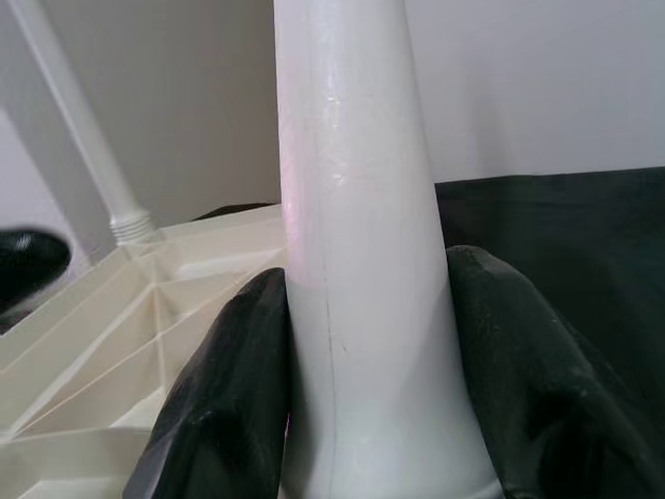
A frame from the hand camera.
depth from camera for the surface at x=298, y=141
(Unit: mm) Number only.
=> 83
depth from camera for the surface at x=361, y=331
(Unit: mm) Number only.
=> 74
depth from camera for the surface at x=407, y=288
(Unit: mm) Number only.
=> 75
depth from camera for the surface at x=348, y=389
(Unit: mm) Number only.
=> 73
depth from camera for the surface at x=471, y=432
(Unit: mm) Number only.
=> 74
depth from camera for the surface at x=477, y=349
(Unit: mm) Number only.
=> 71
